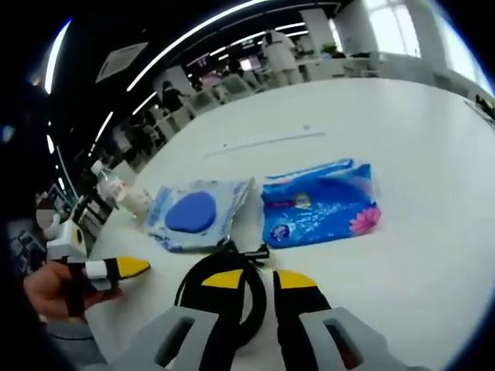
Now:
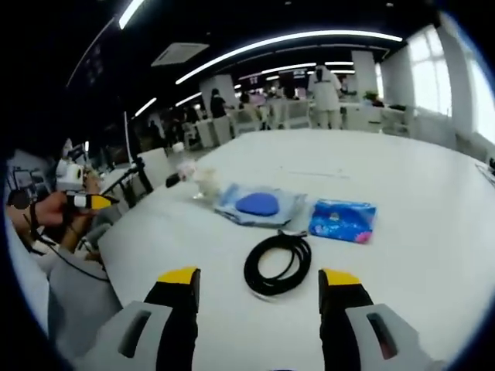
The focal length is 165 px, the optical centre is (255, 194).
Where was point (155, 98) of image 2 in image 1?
[112, 112]
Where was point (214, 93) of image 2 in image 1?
[165, 87]
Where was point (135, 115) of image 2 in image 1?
[98, 136]
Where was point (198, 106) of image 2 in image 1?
[156, 105]
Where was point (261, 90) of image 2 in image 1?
[215, 71]
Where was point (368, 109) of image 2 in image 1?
[329, 62]
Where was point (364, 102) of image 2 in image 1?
[323, 56]
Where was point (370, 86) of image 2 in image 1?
[326, 41]
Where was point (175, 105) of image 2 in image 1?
[133, 113]
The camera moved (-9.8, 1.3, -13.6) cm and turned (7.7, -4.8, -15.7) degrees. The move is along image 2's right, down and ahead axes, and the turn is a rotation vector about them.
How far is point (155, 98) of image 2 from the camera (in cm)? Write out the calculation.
Same point in image 1: (112, 112)
Lens distortion: too large to triangulate
Estimated depth: about 363.6 cm
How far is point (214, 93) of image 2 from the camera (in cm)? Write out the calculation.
Same point in image 1: (165, 87)
Lens distortion: too large to triangulate
Estimated depth: about 287.2 cm
